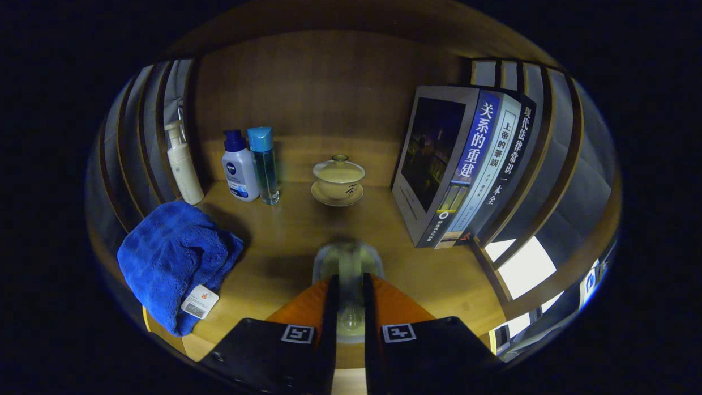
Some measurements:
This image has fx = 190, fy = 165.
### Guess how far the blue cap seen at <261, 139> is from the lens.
22.7cm

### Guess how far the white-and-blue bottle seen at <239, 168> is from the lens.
25.6cm

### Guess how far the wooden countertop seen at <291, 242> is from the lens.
23.8cm

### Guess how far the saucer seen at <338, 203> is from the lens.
30.7cm

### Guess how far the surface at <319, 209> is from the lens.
30.7cm

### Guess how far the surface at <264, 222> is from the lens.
26.5cm

